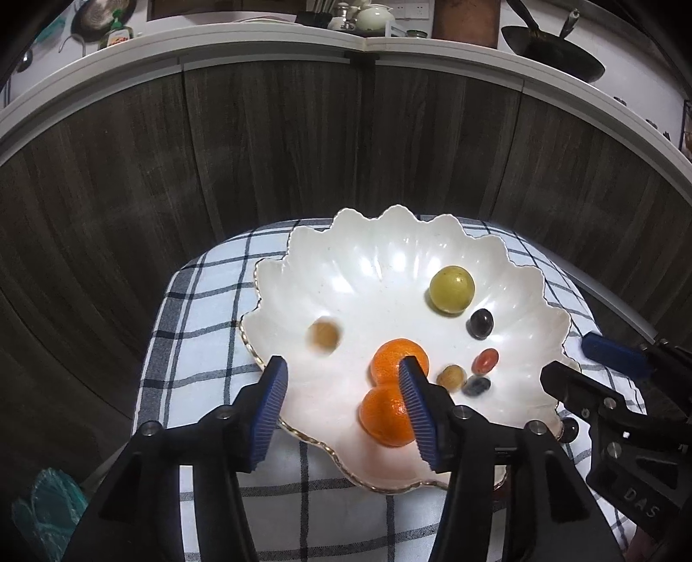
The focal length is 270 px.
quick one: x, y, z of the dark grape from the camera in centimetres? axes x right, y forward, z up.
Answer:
(13.2, 23.0, -2.8)
